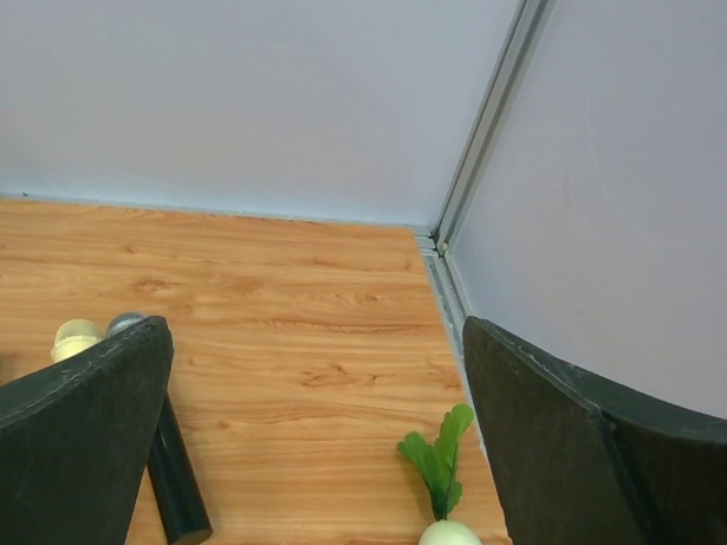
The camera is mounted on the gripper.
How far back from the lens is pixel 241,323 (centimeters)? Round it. 58 cm
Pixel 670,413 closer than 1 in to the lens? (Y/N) N
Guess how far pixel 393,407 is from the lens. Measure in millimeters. 542 mm
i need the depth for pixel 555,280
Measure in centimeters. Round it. 56 cm
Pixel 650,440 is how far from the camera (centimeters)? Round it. 7 cm
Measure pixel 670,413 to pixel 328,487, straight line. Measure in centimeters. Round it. 43 cm
